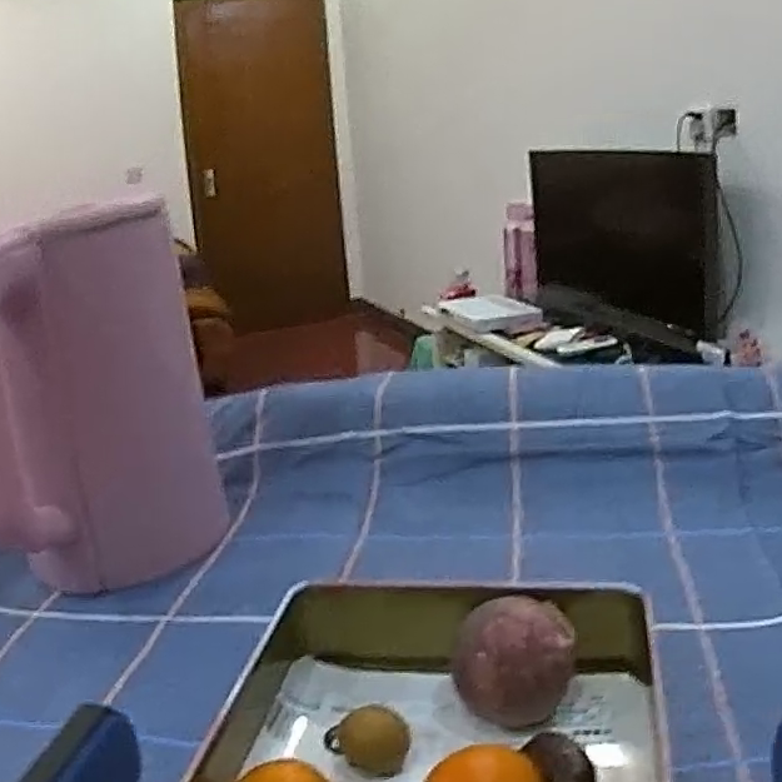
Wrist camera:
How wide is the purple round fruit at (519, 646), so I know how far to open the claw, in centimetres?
4.6 centimetres
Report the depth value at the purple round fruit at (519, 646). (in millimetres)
280 millimetres
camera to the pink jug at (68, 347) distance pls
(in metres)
0.359 metres
